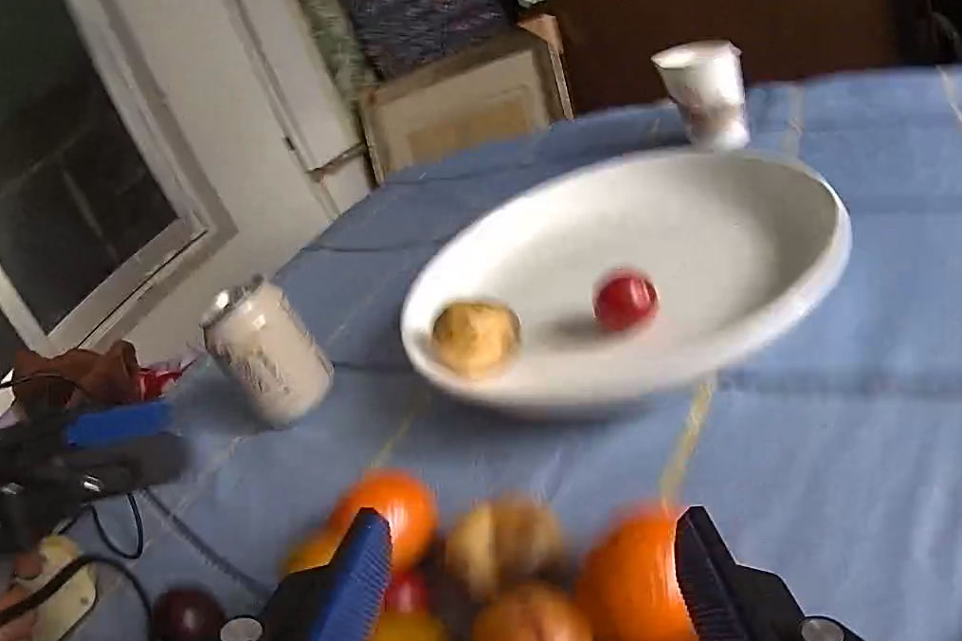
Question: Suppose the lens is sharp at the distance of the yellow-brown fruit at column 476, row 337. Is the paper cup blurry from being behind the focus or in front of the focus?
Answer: behind the focus

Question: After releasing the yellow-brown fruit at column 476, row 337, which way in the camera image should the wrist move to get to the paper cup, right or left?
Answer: right

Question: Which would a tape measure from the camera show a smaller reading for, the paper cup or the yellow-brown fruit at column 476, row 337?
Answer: the yellow-brown fruit

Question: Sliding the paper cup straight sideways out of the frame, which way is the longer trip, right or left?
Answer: left

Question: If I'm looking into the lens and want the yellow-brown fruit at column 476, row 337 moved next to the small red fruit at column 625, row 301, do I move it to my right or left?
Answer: left

